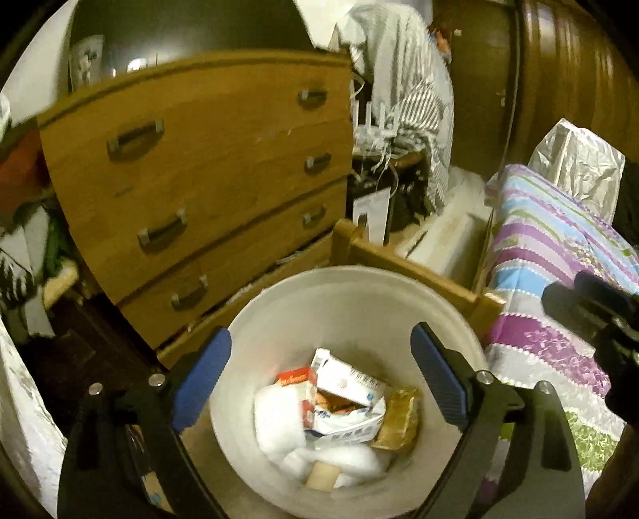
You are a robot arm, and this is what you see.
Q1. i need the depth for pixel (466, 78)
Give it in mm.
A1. 1526 mm

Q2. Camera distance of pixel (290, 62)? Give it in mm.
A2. 414 mm

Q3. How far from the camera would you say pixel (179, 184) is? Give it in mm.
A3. 376 mm

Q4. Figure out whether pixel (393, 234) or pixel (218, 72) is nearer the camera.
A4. pixel (218, 72)

